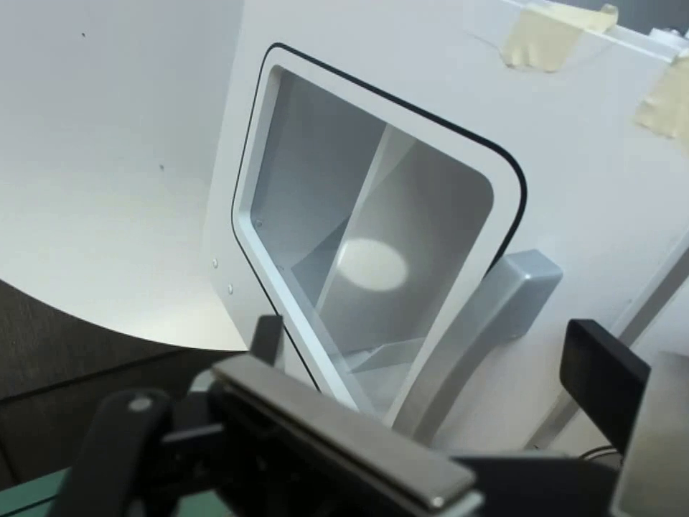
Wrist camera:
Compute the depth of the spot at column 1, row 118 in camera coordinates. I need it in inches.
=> I'd estimate 14.1 in.
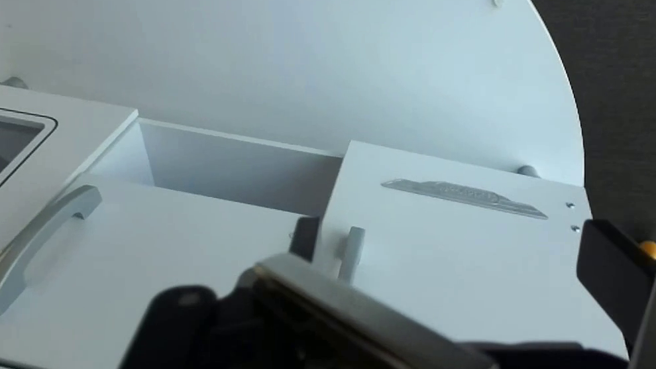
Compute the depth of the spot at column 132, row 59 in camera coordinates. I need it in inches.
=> I'd estimate 23.5 in.
